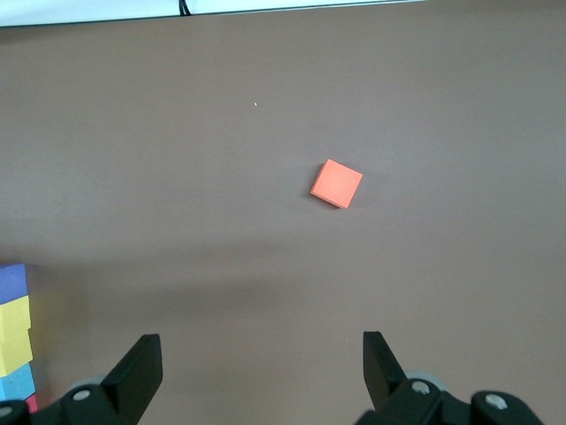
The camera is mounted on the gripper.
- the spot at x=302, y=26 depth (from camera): 0.600 m
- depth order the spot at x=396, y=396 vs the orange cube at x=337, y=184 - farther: the orange cube at x=337, y=184
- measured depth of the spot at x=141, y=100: 0.608 m
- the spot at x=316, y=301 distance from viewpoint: 0.617 m
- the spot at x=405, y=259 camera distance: 0.613 m
